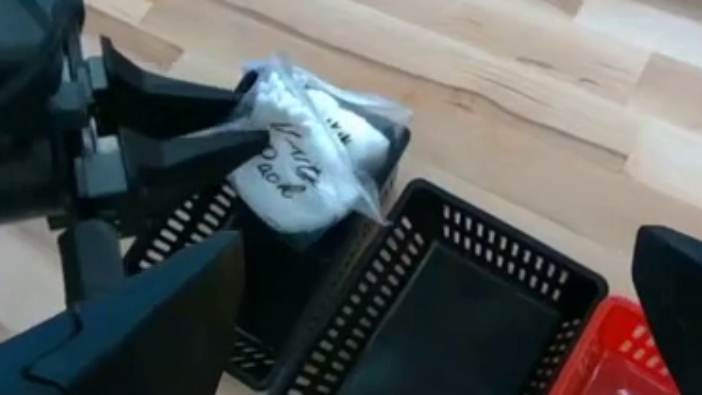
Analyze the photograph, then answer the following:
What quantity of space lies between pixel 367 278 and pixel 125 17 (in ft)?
1.008

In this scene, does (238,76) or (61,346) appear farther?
(238,76)

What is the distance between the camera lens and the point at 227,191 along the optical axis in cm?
39.0

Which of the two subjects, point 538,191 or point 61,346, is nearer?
point 61,346

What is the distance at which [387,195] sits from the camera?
0.382 m

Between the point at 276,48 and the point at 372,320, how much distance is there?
210 millimetres

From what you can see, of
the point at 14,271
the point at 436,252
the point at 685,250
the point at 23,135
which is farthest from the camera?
the point at 14,271

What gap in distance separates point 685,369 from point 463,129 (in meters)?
0.300

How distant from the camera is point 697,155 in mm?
343

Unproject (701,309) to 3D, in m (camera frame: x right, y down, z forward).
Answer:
(0.052, 0.016, 0.088)

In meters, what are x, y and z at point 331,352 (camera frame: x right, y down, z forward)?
(-0.010, 0.080, 0.328)

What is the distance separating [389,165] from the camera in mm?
335

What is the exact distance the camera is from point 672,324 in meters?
0.097

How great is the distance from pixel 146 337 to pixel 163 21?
0.448 metres

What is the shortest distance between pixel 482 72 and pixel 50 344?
0.361 metres

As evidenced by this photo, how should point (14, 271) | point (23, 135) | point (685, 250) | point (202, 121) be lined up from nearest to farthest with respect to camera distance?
point (685, 250) → point (23, 135) → point (202, 121) → point (14, 271)

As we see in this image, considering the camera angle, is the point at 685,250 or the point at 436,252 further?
the point at 436,252

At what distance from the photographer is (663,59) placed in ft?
1.206

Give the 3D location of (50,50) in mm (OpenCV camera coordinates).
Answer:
(-117, -58, 244)

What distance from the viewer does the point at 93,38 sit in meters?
0.487

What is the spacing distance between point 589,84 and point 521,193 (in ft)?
0.280

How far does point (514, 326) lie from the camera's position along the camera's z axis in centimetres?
33.6

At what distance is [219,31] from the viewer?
461mm
